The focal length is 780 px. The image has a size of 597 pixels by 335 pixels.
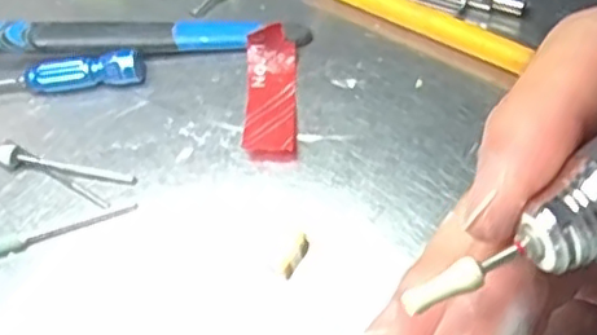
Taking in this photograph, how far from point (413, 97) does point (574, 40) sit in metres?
0.112

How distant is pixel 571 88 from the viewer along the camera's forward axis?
0.406 ft

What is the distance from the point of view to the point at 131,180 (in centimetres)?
24.0

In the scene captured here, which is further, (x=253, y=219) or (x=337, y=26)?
(x=337, y=26)

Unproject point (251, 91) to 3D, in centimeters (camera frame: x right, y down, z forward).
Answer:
(-1.5, -2.5, 25.2)

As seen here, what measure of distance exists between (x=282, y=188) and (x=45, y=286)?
7.2 cm

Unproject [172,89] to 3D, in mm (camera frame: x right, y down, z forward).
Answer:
(-41, -25, 258)

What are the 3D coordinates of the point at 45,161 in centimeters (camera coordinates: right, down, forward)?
(-7.7, -0.2, 24.7)

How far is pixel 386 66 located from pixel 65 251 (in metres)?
0.113

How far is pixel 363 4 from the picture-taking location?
26.2 cm

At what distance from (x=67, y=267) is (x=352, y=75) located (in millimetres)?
104

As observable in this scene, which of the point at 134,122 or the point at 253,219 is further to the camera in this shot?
the point at 134,122

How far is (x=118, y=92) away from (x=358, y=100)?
0.256 ft

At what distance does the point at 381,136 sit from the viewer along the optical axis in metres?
0.239

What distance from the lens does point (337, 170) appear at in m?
0.234

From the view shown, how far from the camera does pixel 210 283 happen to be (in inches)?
8.75

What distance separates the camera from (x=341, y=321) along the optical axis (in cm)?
21.3

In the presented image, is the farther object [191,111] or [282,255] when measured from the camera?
[191,111]

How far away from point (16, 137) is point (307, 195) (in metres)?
0.096

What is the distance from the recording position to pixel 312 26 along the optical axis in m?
0.266

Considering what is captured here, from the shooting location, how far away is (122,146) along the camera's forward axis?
0.814ft
